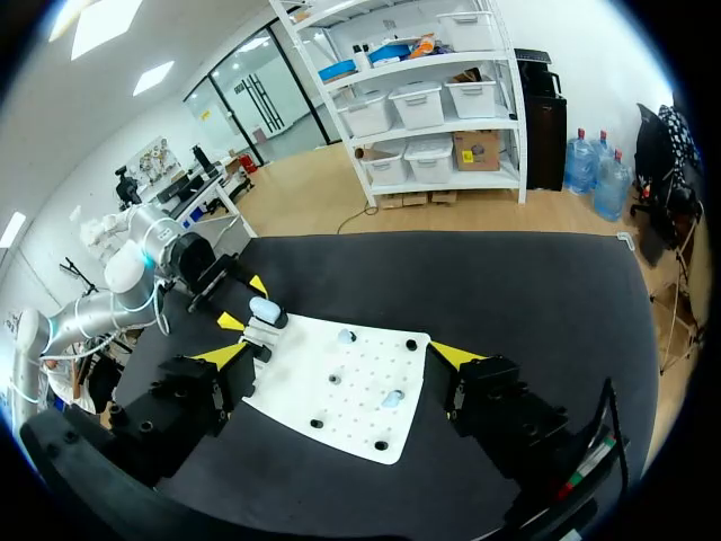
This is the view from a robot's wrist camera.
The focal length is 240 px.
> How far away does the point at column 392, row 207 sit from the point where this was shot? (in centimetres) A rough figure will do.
~177 cm
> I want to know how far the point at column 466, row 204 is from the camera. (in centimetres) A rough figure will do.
~148 cm
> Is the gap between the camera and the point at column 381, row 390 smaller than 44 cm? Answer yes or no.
yes
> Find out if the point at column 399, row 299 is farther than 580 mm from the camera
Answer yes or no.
no
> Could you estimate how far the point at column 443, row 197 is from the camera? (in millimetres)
~1555 mm
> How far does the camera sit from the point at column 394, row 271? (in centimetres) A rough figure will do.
~36 cm
